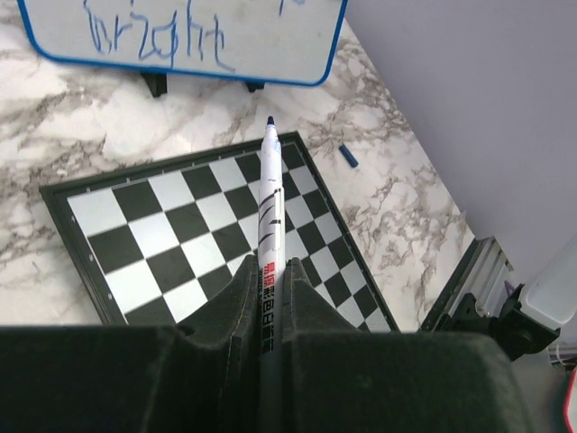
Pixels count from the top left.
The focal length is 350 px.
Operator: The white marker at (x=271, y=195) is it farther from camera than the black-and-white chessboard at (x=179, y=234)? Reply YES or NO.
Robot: NO
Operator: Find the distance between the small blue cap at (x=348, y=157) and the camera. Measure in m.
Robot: About 0.572 m
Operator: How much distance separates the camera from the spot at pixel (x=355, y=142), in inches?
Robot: About 24.0 in
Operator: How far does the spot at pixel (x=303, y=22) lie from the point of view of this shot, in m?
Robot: About 0.367 m
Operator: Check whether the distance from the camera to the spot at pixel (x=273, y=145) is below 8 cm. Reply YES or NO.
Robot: NO
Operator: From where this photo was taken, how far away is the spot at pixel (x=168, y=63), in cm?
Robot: About 36.9 cm
